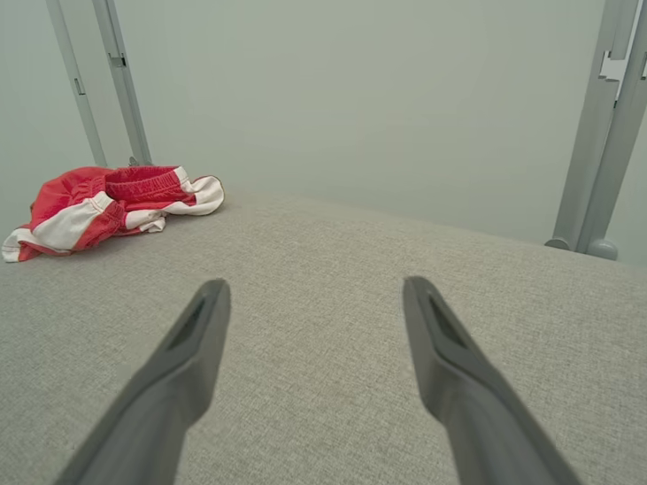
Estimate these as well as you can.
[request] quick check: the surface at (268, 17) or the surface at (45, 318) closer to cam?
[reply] Closer: the surface at (45, 318)
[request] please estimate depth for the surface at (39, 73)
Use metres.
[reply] Looks like 0.902 metres.
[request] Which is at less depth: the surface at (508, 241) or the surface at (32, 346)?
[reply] The surface at (32, 346).
